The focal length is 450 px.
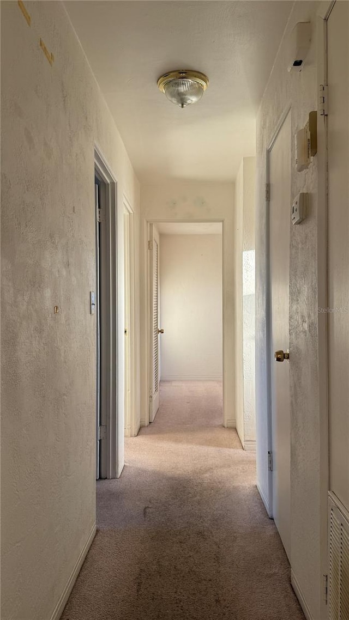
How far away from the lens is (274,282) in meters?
2.32

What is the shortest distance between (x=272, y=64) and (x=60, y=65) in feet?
3.49

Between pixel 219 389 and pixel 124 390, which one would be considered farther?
pixel 219 389

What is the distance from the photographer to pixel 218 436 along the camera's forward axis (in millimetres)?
3977

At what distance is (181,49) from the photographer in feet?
6.68

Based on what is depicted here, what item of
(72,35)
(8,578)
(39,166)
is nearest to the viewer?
(8,578)

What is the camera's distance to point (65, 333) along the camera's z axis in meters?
1.75

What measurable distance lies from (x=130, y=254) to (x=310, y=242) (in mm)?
2591

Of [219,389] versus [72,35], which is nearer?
[72,35]

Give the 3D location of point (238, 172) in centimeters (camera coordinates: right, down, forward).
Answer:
(56, -120, 391)

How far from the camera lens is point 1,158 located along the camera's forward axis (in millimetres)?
1157

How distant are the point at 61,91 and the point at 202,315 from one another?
545 centimetres

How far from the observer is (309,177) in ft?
5.06

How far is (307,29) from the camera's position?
1567 mm

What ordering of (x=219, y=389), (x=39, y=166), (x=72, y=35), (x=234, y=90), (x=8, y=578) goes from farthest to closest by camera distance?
1. (x=219, y=389)
2. (x=234, y=90)
3. (x=72, y=35)
4. (x=39, y=166)
5. (x=8, y=578)

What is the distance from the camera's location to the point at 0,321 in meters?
1.14

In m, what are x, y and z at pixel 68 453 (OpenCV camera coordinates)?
(-0.42, 0.57, 1.78)

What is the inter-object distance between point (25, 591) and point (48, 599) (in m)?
0.25

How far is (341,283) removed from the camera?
1.24 m

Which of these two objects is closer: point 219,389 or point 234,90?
point 234,90

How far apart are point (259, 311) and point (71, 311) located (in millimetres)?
1291

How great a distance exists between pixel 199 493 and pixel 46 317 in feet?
5.74

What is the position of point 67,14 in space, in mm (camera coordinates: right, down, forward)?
(-422, -1170, 1771)
